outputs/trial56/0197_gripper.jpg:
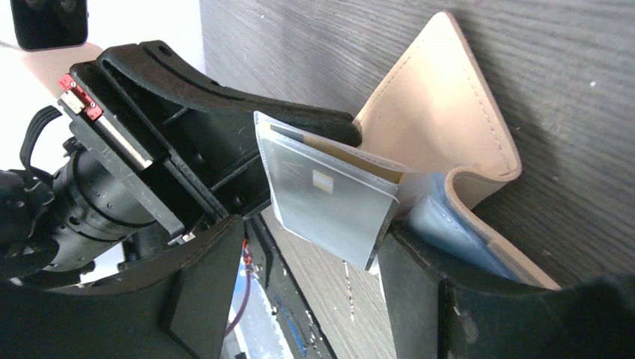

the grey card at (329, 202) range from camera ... 120 mm
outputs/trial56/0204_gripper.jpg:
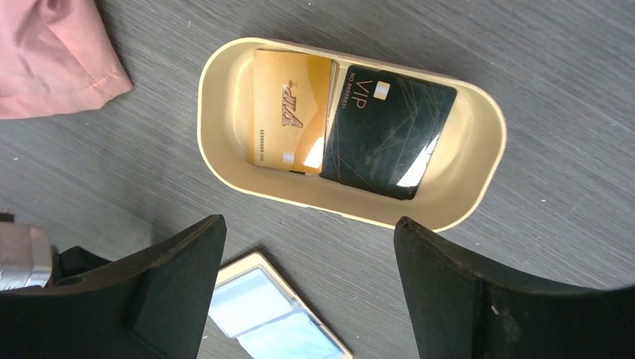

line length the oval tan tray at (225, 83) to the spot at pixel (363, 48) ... 99 mm
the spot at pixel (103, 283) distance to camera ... 70 mm
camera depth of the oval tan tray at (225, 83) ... 228 mm
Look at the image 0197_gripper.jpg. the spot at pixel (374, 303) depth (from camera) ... 196 mm
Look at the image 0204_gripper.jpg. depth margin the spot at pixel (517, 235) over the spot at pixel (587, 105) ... 46 mm
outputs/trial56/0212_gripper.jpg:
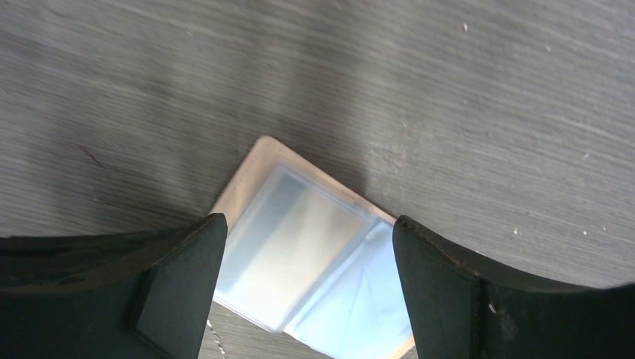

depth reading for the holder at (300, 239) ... 187 mm
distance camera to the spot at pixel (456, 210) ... 186 mm
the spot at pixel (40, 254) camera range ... 119 mm
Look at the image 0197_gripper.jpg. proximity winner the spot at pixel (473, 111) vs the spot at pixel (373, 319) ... the spot at pixel (473, 111)
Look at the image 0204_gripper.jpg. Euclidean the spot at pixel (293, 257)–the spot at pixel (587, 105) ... 248 mm
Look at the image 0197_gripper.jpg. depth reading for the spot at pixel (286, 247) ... 333 mm
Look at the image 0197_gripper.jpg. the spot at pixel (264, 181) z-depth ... 173 mm
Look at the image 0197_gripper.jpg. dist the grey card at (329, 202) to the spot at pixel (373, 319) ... 118 mm
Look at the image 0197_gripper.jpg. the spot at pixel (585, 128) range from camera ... 83 mm
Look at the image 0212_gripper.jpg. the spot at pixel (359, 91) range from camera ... 160 mm
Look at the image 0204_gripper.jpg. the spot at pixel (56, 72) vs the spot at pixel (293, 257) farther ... the spot at pixel (293, 257)
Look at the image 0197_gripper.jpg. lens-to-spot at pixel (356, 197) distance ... 110 mm
